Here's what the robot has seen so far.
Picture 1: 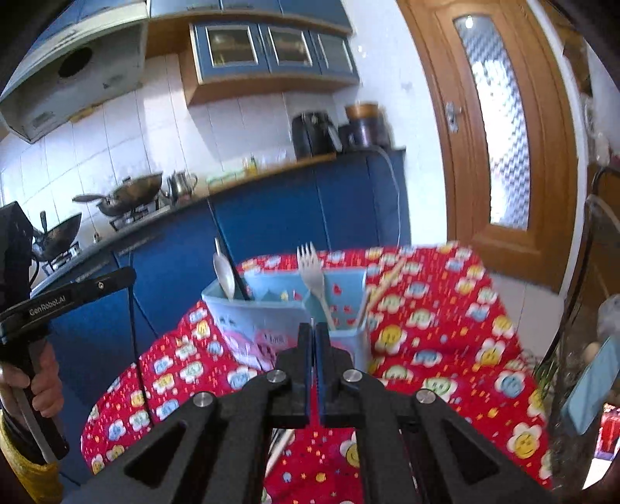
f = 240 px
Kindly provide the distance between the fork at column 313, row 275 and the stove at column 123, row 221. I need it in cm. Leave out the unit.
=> 94
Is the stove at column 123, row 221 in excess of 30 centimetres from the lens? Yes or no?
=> yes
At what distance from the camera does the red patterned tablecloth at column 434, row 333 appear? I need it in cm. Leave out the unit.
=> 27
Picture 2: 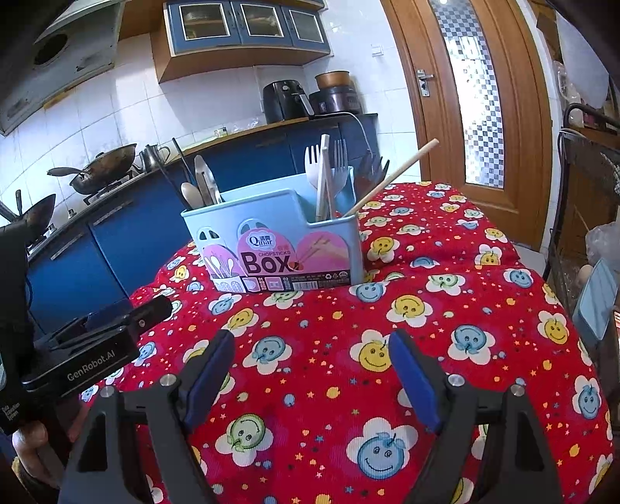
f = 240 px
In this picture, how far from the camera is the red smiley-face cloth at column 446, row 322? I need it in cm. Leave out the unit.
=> 16
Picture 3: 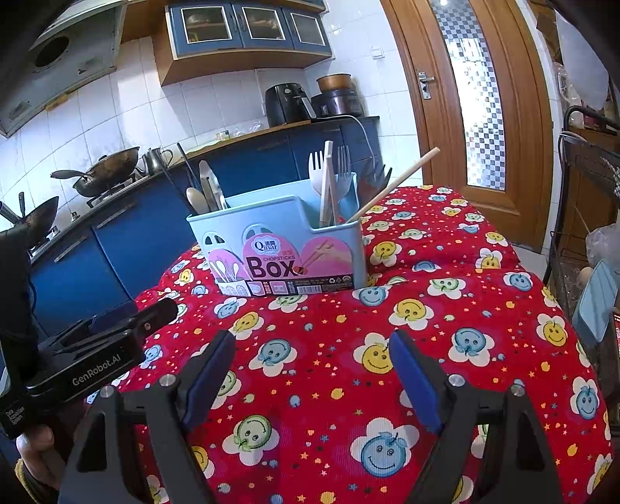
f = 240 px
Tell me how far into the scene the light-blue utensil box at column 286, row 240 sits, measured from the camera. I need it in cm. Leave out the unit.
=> 23
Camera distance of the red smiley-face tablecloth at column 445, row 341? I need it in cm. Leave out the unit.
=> 16
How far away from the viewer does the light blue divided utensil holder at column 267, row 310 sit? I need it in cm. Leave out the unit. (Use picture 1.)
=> 23
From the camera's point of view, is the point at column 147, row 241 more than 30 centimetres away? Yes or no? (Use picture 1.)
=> yes
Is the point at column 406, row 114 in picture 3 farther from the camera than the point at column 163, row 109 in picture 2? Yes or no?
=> yes
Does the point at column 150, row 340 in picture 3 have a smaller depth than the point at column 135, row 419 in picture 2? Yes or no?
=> no
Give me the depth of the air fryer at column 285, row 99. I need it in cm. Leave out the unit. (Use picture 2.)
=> 104
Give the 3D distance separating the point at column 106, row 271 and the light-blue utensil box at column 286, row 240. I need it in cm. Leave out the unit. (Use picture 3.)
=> 71
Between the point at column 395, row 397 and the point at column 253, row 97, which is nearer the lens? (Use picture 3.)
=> point at column 395, row 397
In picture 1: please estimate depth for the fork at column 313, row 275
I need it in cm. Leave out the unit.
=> 27
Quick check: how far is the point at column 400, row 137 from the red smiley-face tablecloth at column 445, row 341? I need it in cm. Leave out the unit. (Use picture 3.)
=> 153
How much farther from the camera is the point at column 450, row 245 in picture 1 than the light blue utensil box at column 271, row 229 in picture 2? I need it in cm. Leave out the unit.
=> 24
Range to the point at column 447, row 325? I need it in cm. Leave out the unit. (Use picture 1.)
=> 27
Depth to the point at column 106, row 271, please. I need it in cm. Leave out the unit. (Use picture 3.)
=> 55
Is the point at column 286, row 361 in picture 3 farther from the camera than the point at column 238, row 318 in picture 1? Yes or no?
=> no
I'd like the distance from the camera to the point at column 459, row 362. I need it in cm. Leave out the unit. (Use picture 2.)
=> 13
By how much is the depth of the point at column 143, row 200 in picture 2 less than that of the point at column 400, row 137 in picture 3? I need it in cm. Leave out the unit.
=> 69
